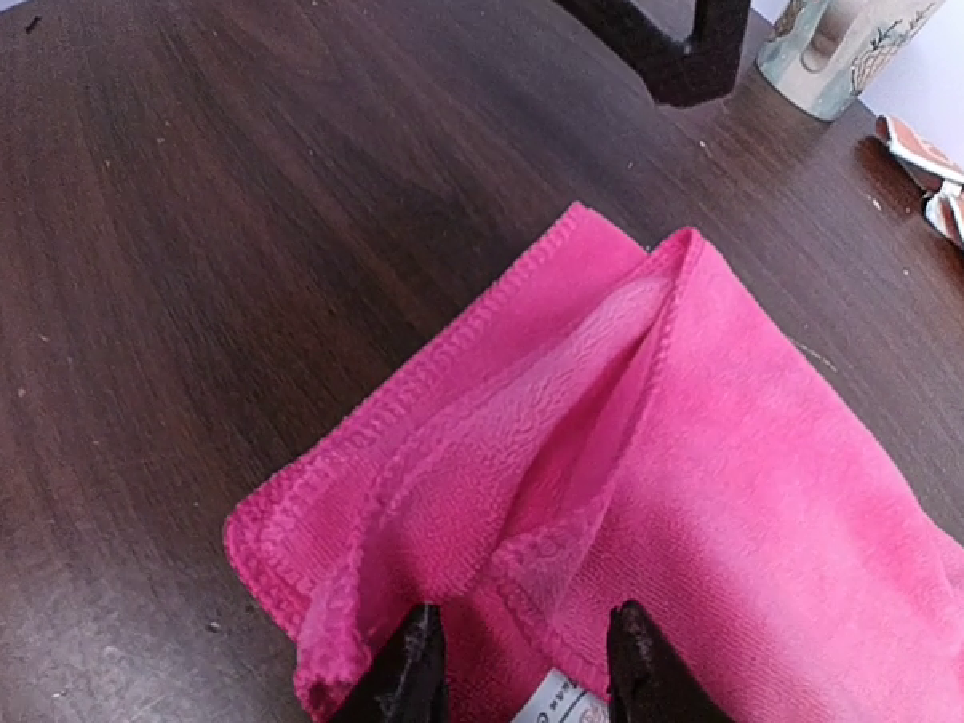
How much space is there between your fingertips and the pink towel at <613, 435> (centimeters)? Roughly is fine. Format: JSON Answer: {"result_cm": 5}
Do the fingers need to come up or go down in the wrist cam's view to aim at the shell-print mug at <857, 7>? Format: JSON Answer: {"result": "up"}
Ignoring left-right and up-down, how far ahead of the fingers along the gripper's axis is the shell-print mug at <857, 7> (centimeters)? Roughly is fine. Format: JSON Answer: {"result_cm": 20}
How far does the shell-print mug at <857, 7> sit to either side of the jaws (centimeters)? Roughly is fine. Format: JSON Positive means right. Answer: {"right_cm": 18}
